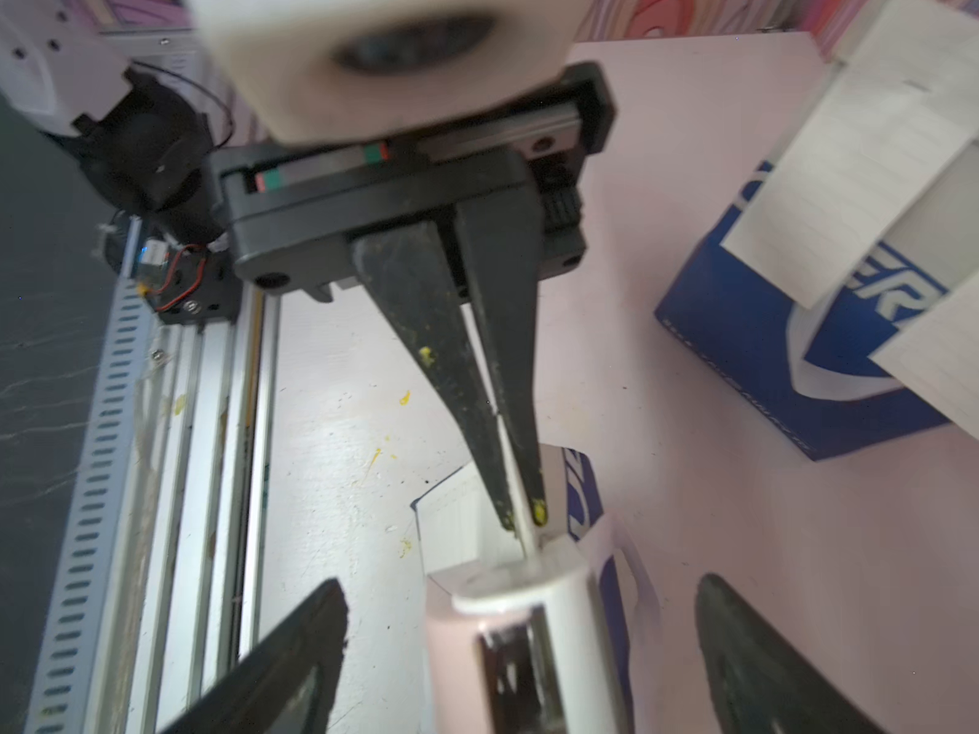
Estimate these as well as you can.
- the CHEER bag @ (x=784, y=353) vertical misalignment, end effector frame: down: 2.0 inches
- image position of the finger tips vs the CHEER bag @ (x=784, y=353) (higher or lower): lower
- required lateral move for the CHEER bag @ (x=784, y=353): right
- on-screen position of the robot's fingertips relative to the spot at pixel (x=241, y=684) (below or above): above
